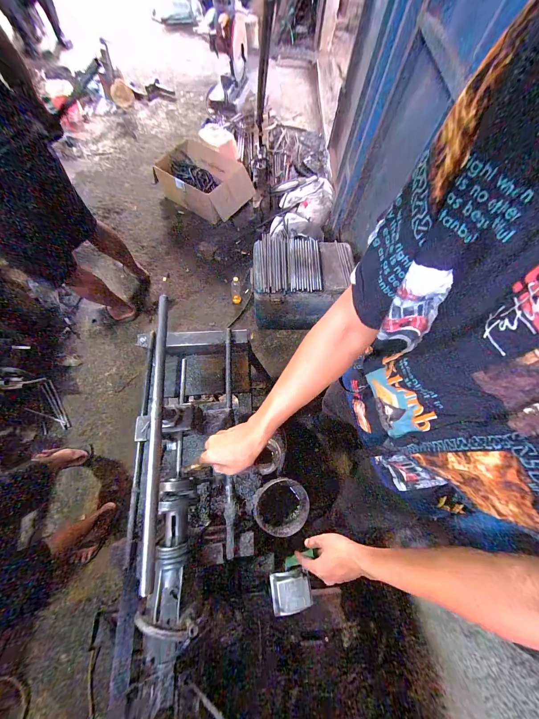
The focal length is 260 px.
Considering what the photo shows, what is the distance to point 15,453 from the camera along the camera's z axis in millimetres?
1148

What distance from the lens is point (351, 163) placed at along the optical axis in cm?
128.3

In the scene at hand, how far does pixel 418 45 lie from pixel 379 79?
15.6 cm

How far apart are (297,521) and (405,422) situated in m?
0.411

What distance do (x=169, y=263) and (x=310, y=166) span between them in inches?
57.13

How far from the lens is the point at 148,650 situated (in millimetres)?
412

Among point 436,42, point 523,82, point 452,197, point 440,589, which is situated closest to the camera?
point 523,82

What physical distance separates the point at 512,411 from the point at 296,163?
8.279 feet

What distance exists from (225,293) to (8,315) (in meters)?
1.168

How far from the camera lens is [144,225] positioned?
1.992 metres

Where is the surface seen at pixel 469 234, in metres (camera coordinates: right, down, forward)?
(0.143, -0.090, 0.184)

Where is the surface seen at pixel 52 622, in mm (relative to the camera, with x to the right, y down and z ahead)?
(-882, 1066, 1042)

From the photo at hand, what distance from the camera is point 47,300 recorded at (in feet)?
4.946

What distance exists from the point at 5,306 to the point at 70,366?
0.448m

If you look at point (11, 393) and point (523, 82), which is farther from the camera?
point (11, 393)

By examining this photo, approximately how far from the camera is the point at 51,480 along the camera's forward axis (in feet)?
3.777

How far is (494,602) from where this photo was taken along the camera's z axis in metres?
0.282

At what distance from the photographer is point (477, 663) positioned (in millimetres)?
693

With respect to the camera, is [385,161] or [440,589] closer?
[440,589]

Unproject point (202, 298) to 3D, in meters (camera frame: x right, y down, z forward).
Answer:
(-0.417, -0.375, 1.584)

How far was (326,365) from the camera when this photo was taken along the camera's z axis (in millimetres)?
391

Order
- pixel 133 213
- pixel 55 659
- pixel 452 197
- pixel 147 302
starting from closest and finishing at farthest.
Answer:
pixel 452 197
pixel 55 659
pixel 147 302
pixel 133 213

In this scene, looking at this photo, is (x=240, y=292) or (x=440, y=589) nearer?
(x=440, y=589)
